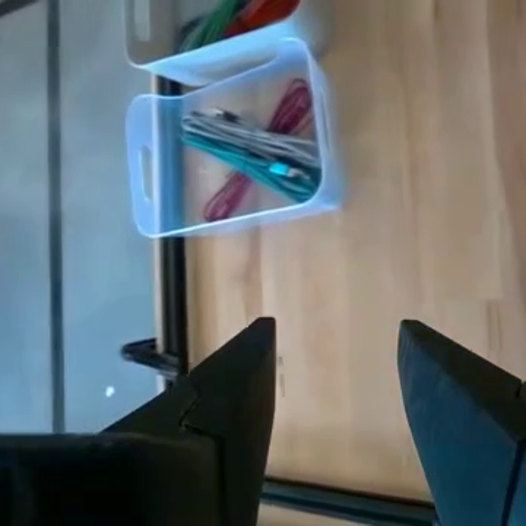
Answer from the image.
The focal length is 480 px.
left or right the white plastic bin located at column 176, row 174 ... Left.
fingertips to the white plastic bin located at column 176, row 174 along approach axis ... 0.408 m.
